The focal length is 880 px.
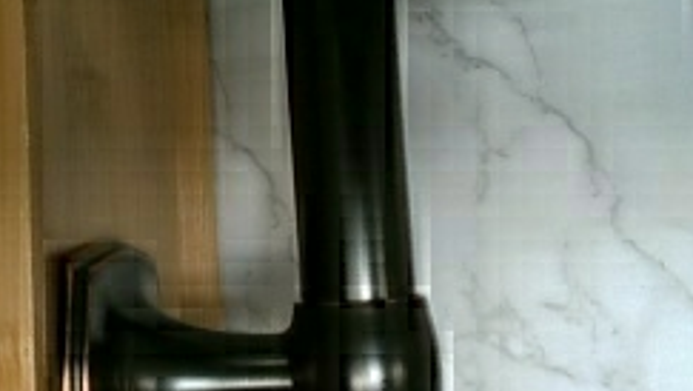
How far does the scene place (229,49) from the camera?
238 mm

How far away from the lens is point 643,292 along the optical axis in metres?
0.23

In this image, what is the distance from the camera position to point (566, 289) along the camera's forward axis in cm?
23.3

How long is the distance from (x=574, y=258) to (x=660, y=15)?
0.07m

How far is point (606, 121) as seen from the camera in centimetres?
23.3

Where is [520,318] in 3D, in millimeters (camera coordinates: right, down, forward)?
(44, 31, 234)

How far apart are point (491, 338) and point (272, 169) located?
0.07 metres

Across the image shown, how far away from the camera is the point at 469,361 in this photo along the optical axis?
0.23 metres

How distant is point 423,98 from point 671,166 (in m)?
0.06

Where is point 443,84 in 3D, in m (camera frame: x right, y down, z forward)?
(0.026, -0.030, 0.236)

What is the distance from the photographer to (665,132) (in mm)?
231

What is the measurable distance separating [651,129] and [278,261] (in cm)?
10.2

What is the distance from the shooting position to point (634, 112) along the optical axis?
232 millimetres

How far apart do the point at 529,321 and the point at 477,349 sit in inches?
0.59

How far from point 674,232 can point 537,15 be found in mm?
65

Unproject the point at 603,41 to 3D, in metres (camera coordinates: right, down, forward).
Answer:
(0.066, -0.040, 0.233)

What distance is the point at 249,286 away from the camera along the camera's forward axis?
23.6 cm

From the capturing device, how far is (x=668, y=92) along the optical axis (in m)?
0.23
